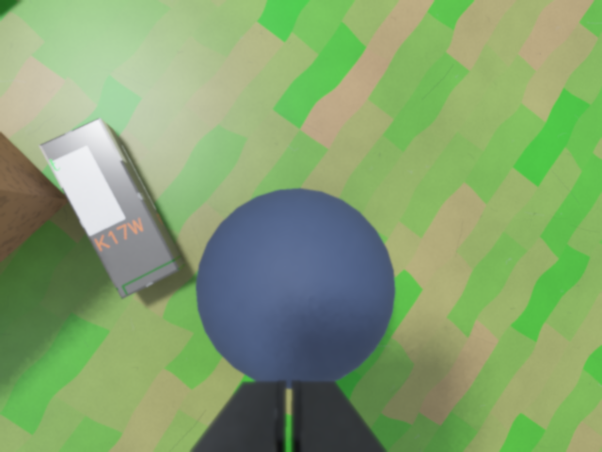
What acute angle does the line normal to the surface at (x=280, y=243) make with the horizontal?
approximately 54 degrees

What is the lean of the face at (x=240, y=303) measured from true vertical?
approximately 53 degrees

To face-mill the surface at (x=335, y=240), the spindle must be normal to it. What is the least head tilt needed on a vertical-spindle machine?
approximately 36 degrees

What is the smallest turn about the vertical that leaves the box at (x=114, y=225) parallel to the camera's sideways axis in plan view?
approximately 63 degrees

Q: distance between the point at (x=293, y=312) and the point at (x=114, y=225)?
approximately 76 mm

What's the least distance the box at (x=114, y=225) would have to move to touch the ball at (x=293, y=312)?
approximately 9 mm

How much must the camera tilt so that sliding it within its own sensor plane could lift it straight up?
approximately 81 degrees

